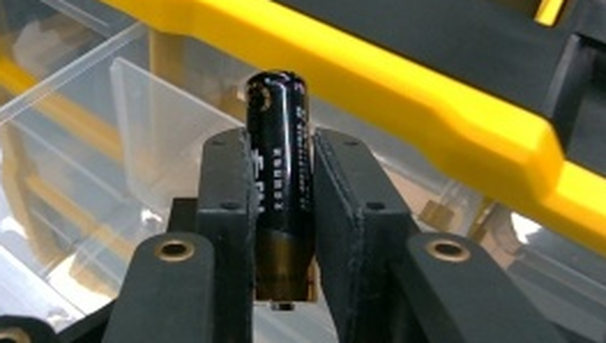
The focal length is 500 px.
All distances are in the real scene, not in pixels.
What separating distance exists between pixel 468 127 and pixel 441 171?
0.014 meters

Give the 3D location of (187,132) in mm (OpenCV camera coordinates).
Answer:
(-37, -13, 157)

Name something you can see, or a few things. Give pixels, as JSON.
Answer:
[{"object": "clear drawer", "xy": [61, 199]}, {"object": "black battery", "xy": [279, 178]}]

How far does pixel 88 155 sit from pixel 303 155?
104 millimetres

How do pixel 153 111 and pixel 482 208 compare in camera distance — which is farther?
pixel 153 111

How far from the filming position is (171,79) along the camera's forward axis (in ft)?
0.562

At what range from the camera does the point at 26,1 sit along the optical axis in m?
0.208

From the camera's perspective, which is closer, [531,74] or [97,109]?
[531,74]

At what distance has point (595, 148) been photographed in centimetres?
13.7

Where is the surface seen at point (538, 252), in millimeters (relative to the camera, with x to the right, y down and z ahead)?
(61, 21, 142)

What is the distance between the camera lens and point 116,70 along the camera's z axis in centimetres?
15.4

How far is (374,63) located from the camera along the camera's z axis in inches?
5.18

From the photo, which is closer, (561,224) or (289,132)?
(289,132)

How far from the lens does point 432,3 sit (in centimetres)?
15.7

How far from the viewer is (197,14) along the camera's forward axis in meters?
0.147

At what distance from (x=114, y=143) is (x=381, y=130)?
0.320 feet

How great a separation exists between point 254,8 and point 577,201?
0.309 feet

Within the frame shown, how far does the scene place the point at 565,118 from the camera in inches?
5.38
